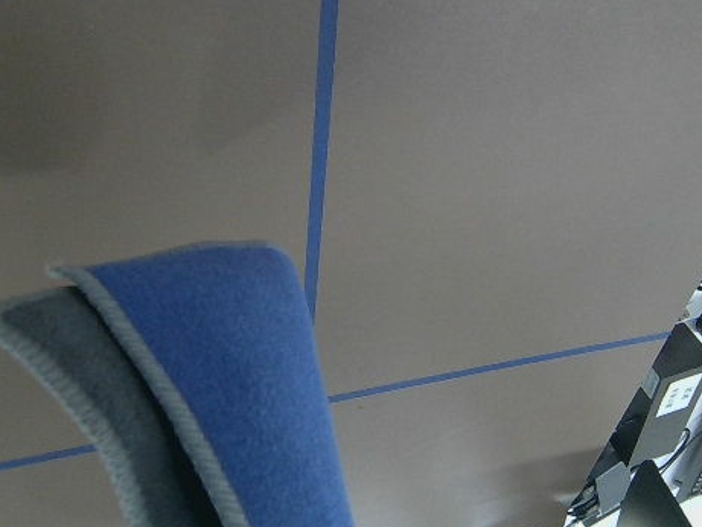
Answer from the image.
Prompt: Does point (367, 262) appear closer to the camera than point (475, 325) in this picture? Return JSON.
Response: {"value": true}

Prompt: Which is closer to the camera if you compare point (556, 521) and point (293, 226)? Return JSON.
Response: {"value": "point (293, 226)"}

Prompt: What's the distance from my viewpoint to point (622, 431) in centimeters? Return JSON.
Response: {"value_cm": 101.5}

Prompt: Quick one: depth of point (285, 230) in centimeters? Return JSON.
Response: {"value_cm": 48.9}

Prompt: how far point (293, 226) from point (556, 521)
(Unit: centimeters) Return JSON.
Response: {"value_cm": 73.7}

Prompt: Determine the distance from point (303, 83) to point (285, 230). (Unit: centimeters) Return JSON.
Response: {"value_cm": 11.4}

